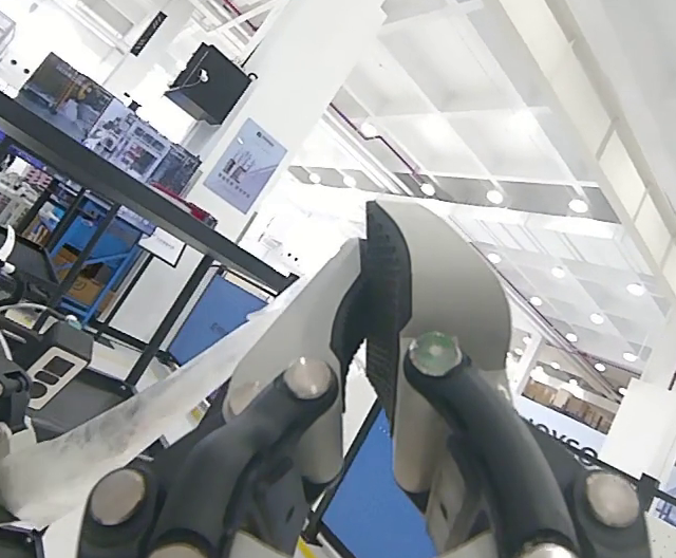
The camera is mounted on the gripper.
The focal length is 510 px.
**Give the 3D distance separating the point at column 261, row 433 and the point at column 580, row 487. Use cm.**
~4.6cm.

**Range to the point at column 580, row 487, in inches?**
~2.9in.

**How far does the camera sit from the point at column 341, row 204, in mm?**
~6365mm.

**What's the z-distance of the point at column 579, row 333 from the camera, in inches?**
~252.9in.

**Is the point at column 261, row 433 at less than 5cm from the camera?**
No.

